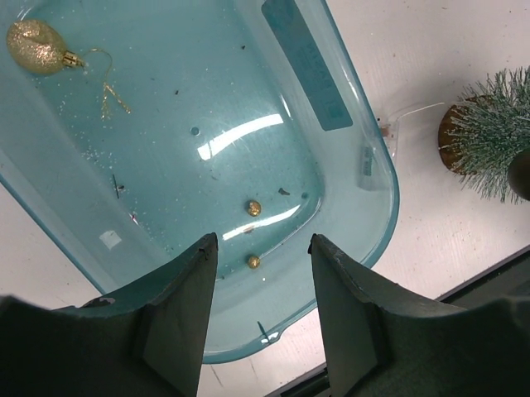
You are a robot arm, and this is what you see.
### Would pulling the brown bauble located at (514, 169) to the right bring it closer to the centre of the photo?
no

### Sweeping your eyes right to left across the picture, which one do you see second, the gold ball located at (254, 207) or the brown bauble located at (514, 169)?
the gold ball

